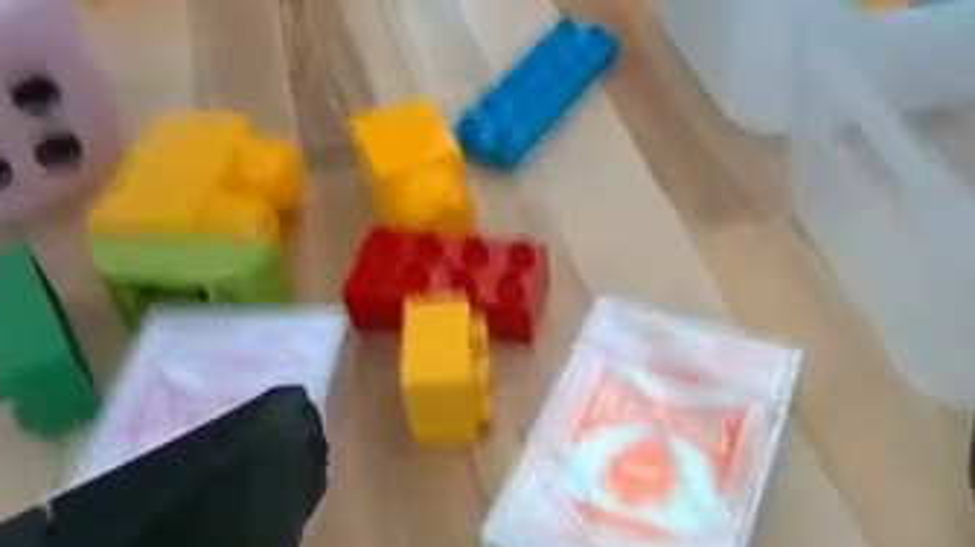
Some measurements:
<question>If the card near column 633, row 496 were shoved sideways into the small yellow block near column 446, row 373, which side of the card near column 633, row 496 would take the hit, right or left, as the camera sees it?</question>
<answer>Left</answer>
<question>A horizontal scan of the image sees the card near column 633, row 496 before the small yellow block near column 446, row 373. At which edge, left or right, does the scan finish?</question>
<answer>Left</answer>
